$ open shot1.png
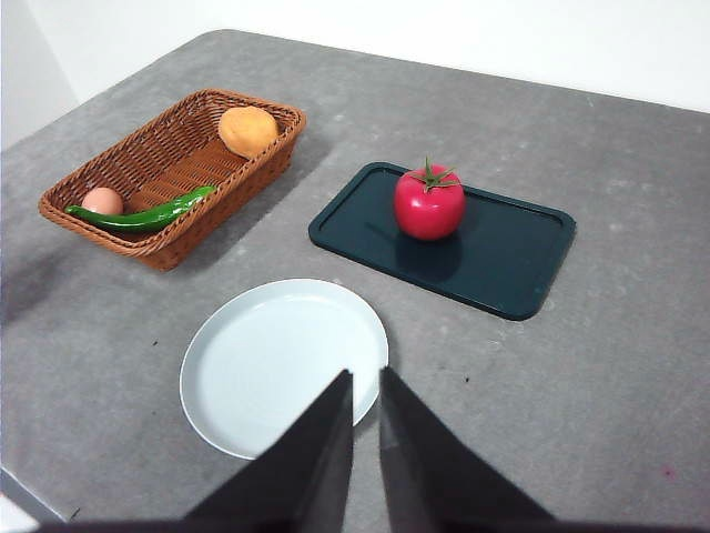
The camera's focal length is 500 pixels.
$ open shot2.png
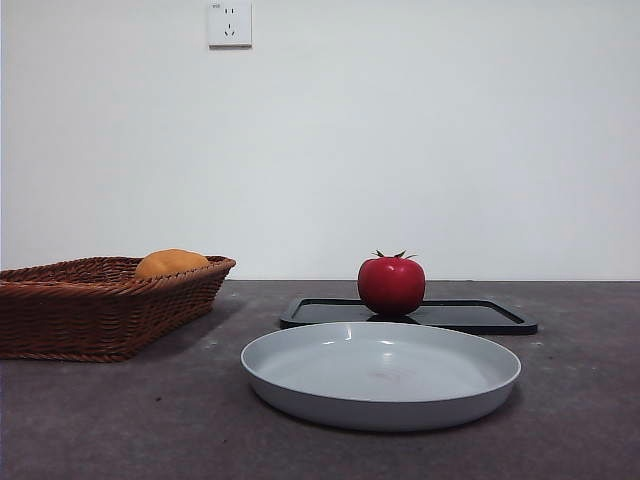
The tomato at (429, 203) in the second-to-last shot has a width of 0.073 meters.
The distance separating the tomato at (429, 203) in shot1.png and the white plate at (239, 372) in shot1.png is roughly 0.245 meters.
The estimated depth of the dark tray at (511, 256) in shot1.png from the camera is 0.524 meters.
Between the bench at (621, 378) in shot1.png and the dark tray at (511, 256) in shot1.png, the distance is 0.157 meters.
